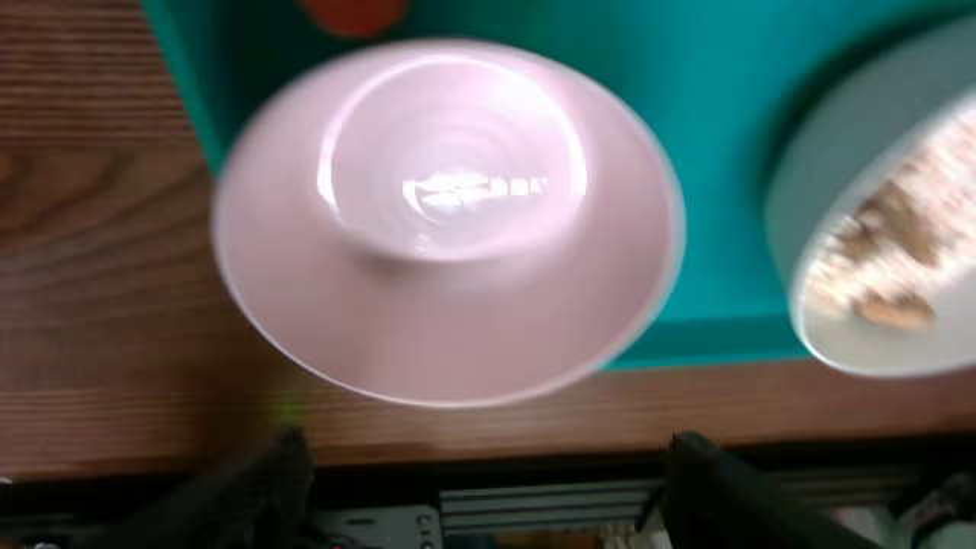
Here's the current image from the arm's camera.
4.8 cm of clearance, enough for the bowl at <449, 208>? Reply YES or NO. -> NO
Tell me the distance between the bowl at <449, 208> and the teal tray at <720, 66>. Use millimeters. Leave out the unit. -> 96
